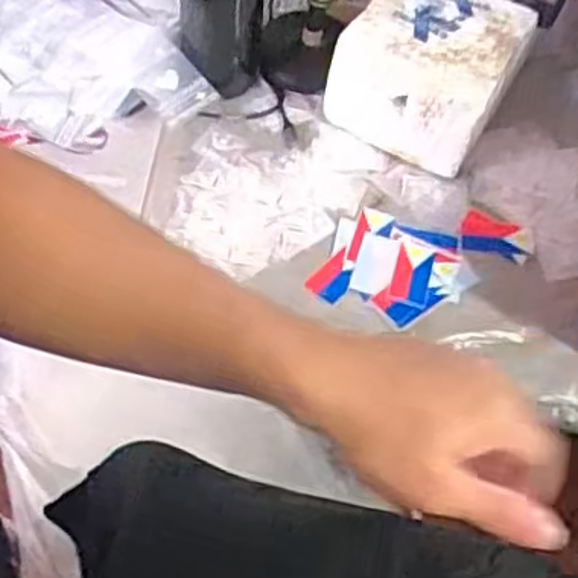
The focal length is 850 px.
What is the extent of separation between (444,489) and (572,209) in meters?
0.473

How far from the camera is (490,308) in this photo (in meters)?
0.746

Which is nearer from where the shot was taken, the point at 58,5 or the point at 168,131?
the point at 168,131

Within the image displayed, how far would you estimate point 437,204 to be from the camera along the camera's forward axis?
0.802 meters

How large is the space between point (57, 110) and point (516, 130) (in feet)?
1.546

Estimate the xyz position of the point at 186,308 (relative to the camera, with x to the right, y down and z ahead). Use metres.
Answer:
(-0.051, 0.009, 0.420)

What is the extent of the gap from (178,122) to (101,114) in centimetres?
8.4

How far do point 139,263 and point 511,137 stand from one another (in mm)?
581

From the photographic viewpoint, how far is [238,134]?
0.834m

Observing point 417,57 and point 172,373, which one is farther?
point 417,57

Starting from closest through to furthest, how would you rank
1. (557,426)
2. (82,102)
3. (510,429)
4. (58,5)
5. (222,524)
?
1. (510,429)
2. (222,524)
3. (557,426)
4. (82,102)
5. (58,5)

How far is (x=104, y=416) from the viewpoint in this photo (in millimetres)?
828

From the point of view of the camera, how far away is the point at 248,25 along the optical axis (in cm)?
85.3

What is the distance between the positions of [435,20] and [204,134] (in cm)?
24.1

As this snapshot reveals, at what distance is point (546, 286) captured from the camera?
76.8 centimetres

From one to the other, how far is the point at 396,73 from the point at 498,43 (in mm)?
93

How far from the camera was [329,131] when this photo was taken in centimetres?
83.7

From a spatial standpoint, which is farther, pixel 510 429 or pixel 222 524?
pixel 222 524

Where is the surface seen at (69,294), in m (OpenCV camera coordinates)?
(-0.110, 0.002, 0.417)

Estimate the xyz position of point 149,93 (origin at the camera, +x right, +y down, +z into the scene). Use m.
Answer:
(-0.133, -0.187, 0.790)

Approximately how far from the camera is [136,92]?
79.1cm

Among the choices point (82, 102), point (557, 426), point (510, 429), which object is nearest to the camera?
point (510, 429)

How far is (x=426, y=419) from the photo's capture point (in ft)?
1.335
